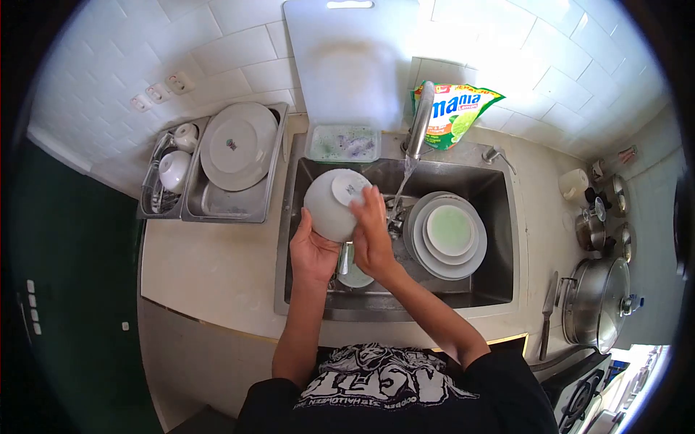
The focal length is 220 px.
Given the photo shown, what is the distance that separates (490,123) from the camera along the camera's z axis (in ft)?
1.673

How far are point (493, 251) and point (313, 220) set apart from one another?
52.4cm

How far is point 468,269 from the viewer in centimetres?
54.6

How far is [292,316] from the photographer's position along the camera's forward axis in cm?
33.5

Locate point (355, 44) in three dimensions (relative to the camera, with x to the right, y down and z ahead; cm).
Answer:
(0.9, -33.1, 31.6)

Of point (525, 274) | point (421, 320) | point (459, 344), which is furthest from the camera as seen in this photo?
point (525, 274)

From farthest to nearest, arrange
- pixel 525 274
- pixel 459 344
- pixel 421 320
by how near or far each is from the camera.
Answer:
pixel 525 274, pixel 421 320, pixel 459 344

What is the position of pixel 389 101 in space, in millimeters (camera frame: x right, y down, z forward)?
(86, -275, 447)

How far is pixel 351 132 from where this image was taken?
51.1cm

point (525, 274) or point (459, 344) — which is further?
point (525, 274)

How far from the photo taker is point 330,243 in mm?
355

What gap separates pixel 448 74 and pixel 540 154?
17.86 inches

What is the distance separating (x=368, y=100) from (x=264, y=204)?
0.322m

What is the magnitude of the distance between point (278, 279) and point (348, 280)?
22.4 centimetres

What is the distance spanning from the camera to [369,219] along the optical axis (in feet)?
1.029

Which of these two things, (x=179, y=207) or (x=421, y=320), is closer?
(x=421, y=320)

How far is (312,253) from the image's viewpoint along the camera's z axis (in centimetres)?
34.0

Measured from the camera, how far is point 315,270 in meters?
0.329

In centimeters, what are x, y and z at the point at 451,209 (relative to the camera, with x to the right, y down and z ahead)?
(27.6, -3.6, 56.7)

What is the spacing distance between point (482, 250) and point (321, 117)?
1.832ft

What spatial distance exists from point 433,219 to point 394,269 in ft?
0.870

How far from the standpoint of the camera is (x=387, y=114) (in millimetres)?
482
